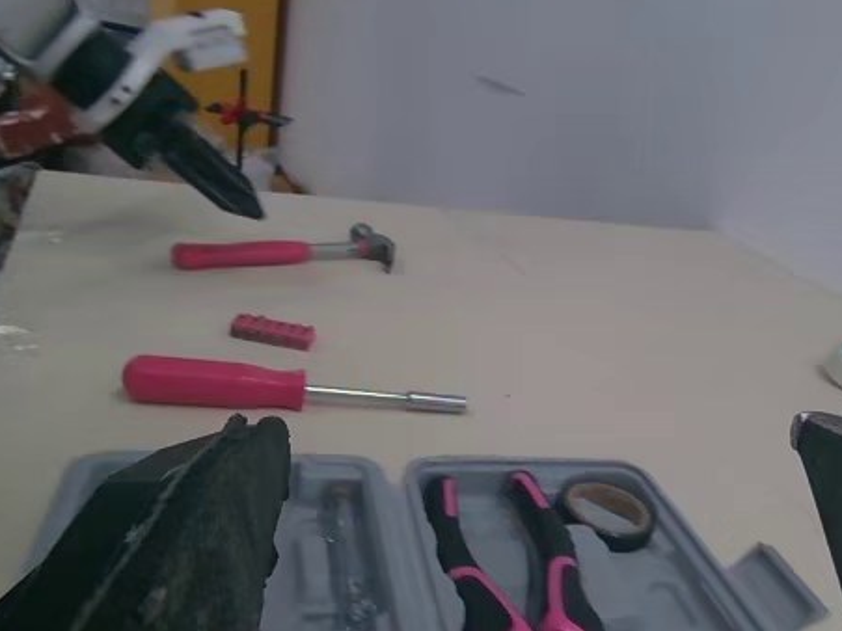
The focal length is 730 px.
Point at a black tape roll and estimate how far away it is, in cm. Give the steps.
Location: (613, 499)
Opposite edges: (571, 484), (648, 541)
Size in pixels = sqrt((648 - 571)^2 + (541 - 484)^2) = 96 px
Actual size ≈ 4.2 cm
Depth = focal length * actual size / size in pixels = 730 * 4.2 / 96 = 31.9 cm
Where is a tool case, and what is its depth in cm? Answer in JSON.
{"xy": [692, 624], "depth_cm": 26.6}
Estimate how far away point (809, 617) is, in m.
0.26
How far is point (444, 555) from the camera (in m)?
0.27
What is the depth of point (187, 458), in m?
0.07
